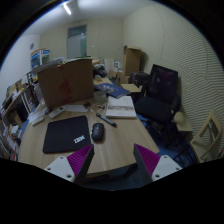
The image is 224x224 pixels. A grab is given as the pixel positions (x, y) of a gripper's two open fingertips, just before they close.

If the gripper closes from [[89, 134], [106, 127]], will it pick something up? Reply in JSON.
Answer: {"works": true}

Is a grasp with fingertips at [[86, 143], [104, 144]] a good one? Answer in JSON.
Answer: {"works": false, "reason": "misses"}

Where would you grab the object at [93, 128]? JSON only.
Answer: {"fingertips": [[89, 132], [106, 132]]}

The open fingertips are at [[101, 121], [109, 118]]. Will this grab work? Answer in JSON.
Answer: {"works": true}

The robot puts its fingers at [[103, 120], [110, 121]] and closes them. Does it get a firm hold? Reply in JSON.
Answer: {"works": false, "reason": "too_narrow"}

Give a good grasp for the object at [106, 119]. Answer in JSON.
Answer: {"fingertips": [[101, 123], [113, 119]]}

